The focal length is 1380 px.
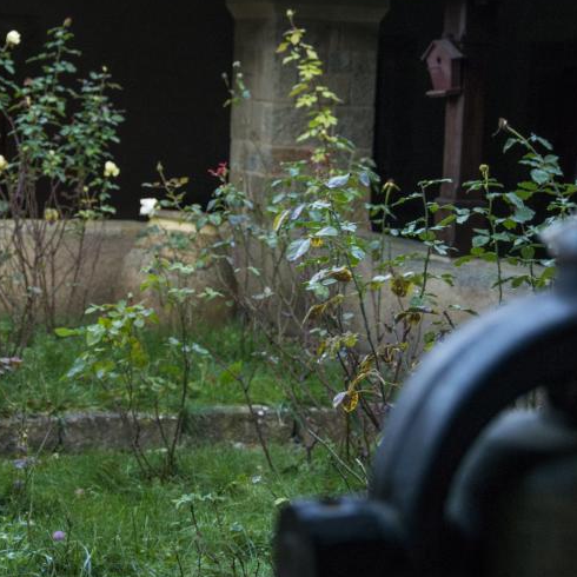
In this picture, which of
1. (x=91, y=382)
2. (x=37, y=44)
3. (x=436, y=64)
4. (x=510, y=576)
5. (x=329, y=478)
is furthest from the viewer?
(x=37, y=44)

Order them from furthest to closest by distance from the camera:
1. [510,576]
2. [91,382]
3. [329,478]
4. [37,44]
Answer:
[37,44] > [91,382] > [329,478] > [510,576]

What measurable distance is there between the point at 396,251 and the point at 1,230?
2322 mm

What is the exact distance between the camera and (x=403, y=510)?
2.88 ft

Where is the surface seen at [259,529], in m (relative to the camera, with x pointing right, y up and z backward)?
(-0.10, -0.85, -4.86)

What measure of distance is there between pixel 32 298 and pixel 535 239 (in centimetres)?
274

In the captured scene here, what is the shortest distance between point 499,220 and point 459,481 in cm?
305

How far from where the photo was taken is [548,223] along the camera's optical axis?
12.8 ft

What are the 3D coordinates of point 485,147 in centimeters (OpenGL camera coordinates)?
(165, 118, -1151)

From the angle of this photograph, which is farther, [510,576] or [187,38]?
[187,38]

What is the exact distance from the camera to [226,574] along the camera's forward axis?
4395 mm

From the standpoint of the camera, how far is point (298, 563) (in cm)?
89

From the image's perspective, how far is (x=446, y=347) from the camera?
91 cm

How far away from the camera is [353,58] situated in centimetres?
902

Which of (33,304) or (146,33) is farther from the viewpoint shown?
(146,33)

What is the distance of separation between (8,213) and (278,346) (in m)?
3.89

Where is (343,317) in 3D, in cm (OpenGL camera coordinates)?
(20, -10, -493)

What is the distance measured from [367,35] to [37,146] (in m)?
2.72

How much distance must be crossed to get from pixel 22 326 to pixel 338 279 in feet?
11.2

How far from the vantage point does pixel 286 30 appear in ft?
29.4

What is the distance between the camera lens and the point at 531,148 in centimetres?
386

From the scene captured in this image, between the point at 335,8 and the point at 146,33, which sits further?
the point at 146,33

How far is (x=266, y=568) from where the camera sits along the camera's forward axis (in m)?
4.35
